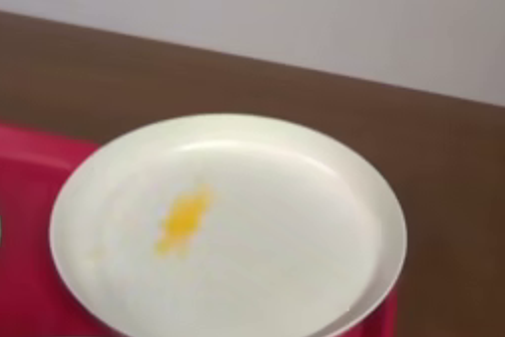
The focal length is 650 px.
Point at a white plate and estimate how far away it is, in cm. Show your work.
Pixel: (232, 230)
Opposite edges: (50, 240), (404, 240)
Apparent span = 404 − 50 = 354 px
Real span ≈ 18.4 cm
Distance from the camera = focal length × real span ÷ apparent span = 650 × 18.4 ÷ 354 = 33.8 cm
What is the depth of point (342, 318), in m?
0.325
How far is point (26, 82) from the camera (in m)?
0.506
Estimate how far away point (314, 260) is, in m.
0.360
